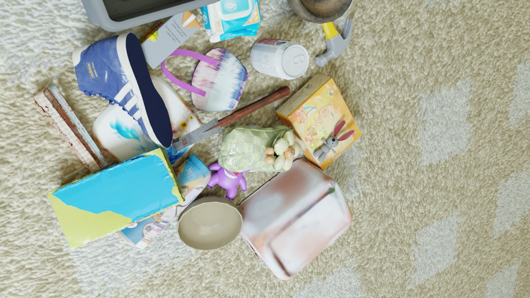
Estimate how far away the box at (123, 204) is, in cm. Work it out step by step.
Edges: (58, 221), (174, 174)
Actual size parallel to the image plane ~ 24.2 cm
Size in pixels = sqrt((174 - 58)**2 + (221 - 174)**2) = 125 px
Focal length ~ 380 px
Distance from the camera = focal length * actual size / size in pixels = 380 * 24.2 / 125 = 73.6 cm
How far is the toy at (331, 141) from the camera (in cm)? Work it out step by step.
Edges: (345, 122), (313, 155)
Actual size parallel to the image plane ~ 11.2 cm
Size in pixels = sqrt((345 - 313)**2 + (155 - 122)**2) = 46 px
Distance from the camera = focal length * actual size / size in pixels = 380 * 11.2 / 46 = 92.5 cm
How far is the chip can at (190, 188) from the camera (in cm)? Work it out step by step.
Edges: (204, 164), (129, 244)
Actual size parallel to the image plane ~ 24.0 cm
Size in pixels = sqrt((204 - 129)**2 + (244 - 164)**2) = 110 px
Distance from the camera = focal length * actual size / size in pixels = 380 * 24.0 / 110 = 82.9 cm
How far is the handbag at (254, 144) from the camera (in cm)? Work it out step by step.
Edges: (219, 149), (301, 148)
Actual size parallel to the image plane ~ 18.1 cm
Size in pixels = sqrt((301 - 219)**2 + (149 - 148)**2) = 82 px
Distance from the camera = focal length * actual size / size in pixels = 380 * 18.1 / 82 = 83.9 cm
